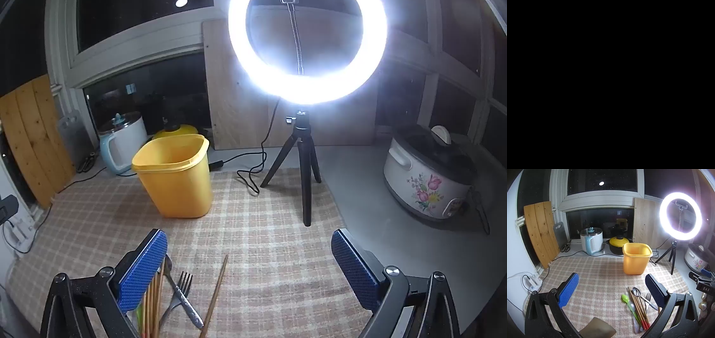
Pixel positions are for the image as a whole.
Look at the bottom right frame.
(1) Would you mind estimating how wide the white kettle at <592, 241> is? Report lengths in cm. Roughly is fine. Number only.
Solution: 16
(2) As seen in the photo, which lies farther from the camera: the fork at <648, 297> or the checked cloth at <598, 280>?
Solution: checked cloth
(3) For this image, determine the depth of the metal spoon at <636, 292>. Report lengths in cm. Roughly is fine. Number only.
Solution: 32
